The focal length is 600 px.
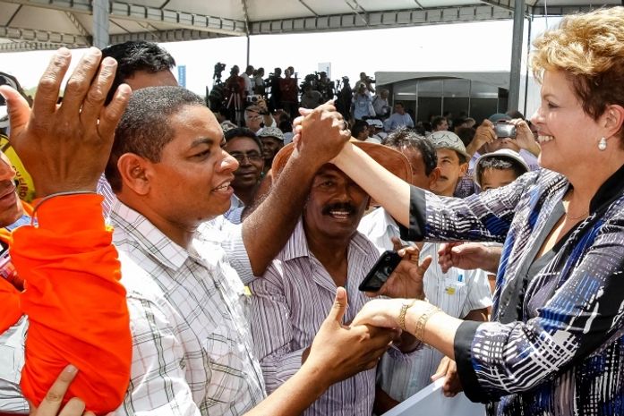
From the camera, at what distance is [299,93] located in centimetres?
1589

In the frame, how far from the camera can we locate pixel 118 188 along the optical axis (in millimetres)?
1614

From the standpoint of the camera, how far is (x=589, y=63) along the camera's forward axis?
1.57m

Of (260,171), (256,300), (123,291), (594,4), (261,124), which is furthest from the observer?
(594,4)

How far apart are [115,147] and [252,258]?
0.68 metres

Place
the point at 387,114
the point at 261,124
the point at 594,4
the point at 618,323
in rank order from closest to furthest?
the point at 618,323
the point at 261,124
the point at 594,4
the point at 387,114

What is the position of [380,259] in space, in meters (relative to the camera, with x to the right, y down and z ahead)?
(0.25, 0.19, 2.18)

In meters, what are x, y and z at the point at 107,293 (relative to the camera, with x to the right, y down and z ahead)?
(-0.39, 0.16, 1.14)

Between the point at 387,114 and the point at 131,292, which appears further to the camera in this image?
the point at 387,114

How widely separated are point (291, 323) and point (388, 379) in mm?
671

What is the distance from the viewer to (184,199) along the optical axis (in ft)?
5.24

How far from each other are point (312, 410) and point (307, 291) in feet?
1.43

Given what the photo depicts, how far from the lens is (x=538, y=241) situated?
1743mm

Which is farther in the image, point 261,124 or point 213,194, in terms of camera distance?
point 261,124

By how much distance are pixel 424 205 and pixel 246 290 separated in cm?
72

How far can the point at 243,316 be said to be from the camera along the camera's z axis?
179cm

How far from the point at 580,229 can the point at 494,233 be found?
1.89 ft

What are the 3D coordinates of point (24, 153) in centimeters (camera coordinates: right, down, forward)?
(-53, -10, 109)

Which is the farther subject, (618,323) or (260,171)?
(260,171)

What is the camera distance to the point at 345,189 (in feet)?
8.04

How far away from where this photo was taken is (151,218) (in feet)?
5.20

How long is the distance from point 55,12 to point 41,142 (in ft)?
57.0

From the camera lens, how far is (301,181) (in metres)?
2.06
